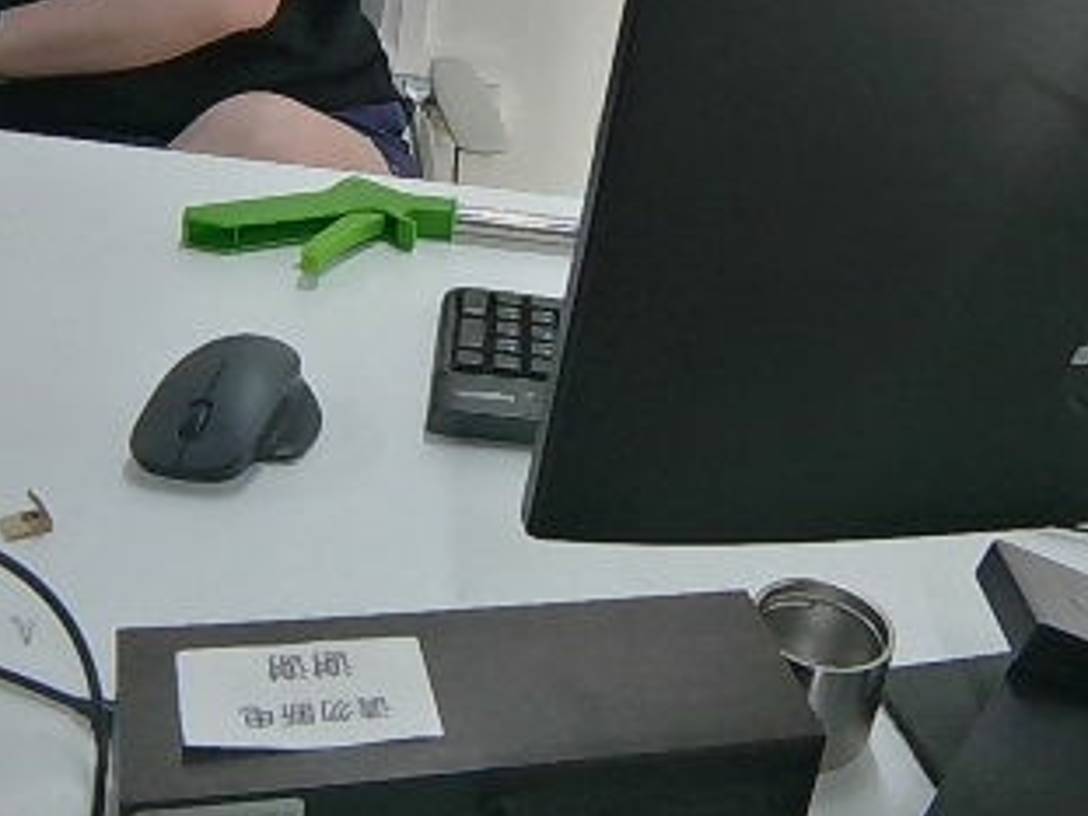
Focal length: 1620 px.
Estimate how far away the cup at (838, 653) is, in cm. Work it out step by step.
True span ≈ 6.3 cm
Opposite edges: (809, 580), (871, 733)
Span in pixels = sqrt((871 - 809)^2 + (733 - 580)^2) = 165 px
Distance from the camera = focal length * true span / span in pixels = 1620 * 6.3 / 165 = 61.9 cm
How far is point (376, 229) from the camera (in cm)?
97.1
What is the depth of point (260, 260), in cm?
93.4
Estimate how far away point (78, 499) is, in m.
0.704
